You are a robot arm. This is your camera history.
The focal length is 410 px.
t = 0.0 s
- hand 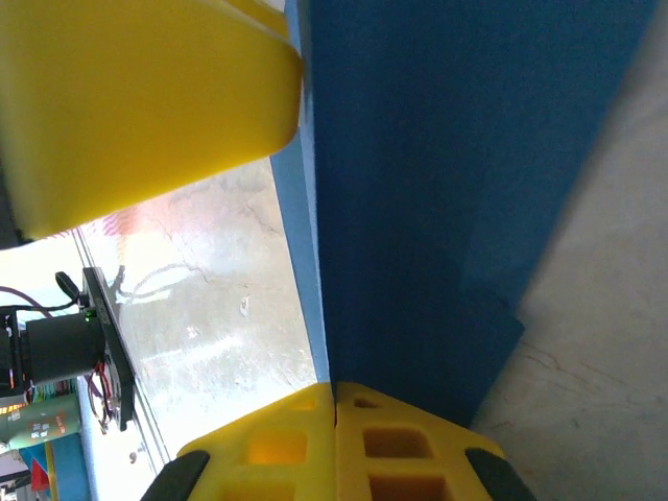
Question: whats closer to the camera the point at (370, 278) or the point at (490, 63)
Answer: The point at (490, 63).

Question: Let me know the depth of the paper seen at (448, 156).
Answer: About 0.073 metres.

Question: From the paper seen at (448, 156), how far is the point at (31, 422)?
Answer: About 0.850 metres.

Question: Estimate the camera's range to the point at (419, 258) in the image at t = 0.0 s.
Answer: About 0.082 metres.

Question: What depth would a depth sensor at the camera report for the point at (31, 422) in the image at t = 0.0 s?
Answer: About 0.676 metres.

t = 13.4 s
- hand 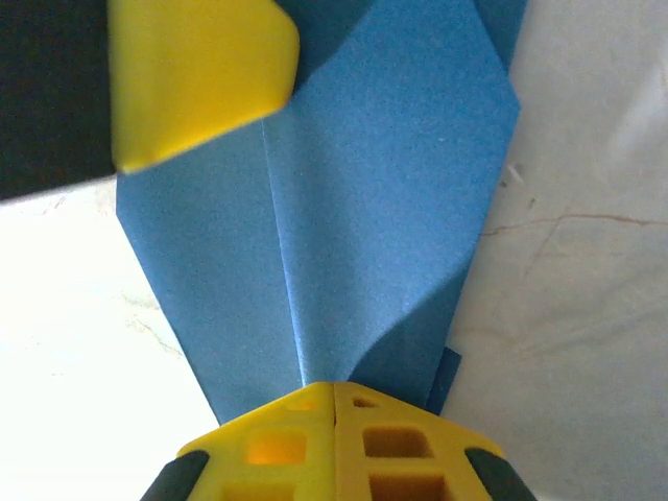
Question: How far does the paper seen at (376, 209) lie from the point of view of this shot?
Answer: About 0.075 metres.

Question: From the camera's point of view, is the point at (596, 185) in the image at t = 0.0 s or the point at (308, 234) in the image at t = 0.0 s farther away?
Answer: The point at (308, 234) in the image at t = 0.0 s.

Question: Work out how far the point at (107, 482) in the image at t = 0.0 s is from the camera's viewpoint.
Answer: About 0.548 metres.

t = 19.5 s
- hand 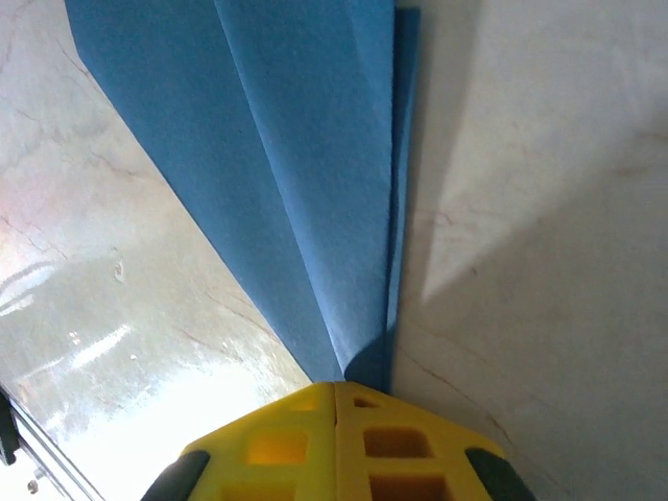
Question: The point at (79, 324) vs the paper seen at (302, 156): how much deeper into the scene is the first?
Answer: About 0.094 metres.

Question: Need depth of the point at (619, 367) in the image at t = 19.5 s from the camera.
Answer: About 0.059 metres.

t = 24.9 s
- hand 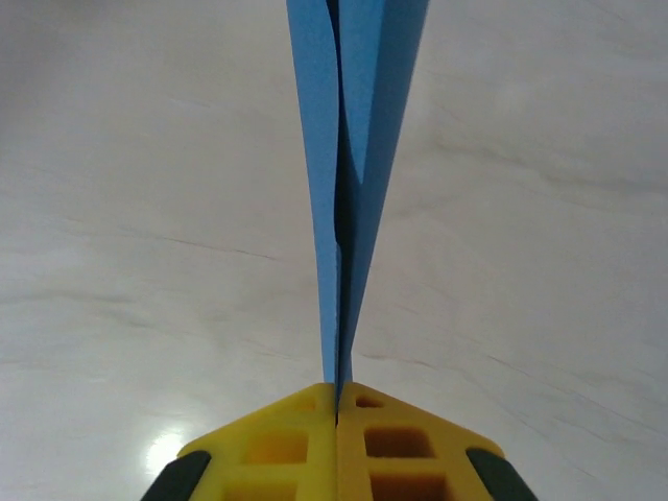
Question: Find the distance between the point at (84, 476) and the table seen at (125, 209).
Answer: About 0.154 metres.

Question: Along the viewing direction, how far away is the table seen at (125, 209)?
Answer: About 0.235 metres.

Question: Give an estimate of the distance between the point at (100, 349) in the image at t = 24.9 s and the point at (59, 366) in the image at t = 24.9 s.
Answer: About 0.026 metres.

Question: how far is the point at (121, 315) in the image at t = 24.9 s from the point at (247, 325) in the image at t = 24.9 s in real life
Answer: About 0.073 metres.

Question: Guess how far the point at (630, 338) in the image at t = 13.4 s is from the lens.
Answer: About 0.062 metres.

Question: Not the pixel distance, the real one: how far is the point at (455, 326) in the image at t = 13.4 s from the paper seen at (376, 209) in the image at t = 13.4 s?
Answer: About 0.026 metres.

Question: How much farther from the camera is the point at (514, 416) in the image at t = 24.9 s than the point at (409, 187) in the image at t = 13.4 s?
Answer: 0.155 metres.

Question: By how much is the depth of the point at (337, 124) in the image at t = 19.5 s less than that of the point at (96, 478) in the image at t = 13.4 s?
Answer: 0.088 metres.

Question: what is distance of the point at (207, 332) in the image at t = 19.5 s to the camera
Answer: About 0.117 metres.

